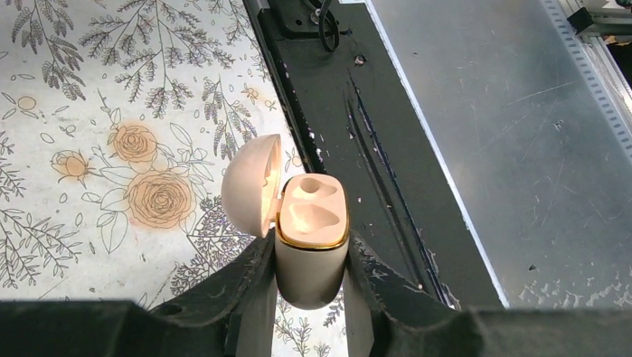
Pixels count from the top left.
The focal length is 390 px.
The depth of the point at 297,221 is 4 inches.
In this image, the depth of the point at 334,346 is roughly 10 inches.
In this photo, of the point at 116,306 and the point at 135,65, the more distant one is the point at 135,65.
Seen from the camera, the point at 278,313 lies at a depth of 10 inches.
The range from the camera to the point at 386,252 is 12 inches.
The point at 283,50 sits 13 inches from the camera.
